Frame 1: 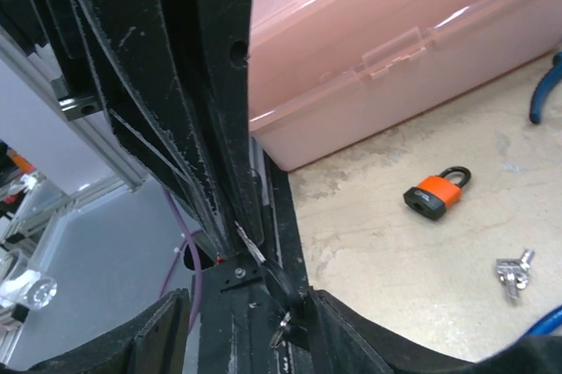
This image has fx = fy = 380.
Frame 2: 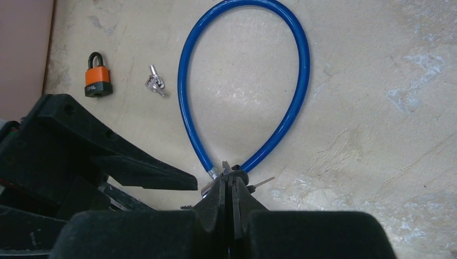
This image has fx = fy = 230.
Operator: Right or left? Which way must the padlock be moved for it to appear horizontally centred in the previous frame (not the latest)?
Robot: left
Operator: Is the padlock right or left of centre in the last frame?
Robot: left
